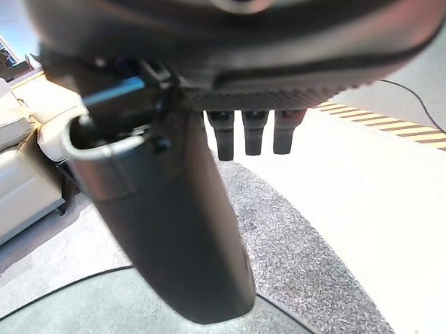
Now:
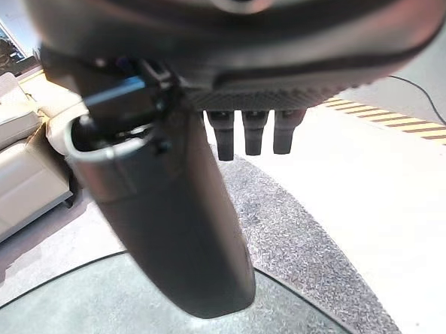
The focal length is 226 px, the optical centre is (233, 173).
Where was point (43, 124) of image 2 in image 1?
[35, 130]
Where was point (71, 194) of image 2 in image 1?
[63, 201]
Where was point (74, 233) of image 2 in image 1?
[67, 242]
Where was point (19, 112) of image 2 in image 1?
[10, 119]
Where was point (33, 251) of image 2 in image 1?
[24, 260]
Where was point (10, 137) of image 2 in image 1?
[0, 144]
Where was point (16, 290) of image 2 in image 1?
[6, 302]
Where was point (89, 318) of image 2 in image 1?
[82, 331]
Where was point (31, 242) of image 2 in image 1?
[22, 251]
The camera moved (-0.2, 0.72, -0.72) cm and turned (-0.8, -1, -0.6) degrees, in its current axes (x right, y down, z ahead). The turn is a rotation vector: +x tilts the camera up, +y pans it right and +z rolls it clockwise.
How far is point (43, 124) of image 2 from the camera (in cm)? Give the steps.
In image 1: (35, 130)
Lens distortion: small
Without the rotation = (35, 130) rotated by (0.8, 1, 0.6) degrees = (42, 125)
Disparity in x = 42 - 43 = -1 px, too small to triangulate
Estimated depth: about 124.3 cm
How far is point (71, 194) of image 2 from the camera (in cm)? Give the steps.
In image 1: (63, 201)
Lens distortion: small
Without the rotation = (63, 201) rotated by (0.8, 1, 0.6) degrees = (69, 196)
Disparity in x = 69 - 71 = -2 px, too small to triangulate
Estimated depth: about 121.0 cm
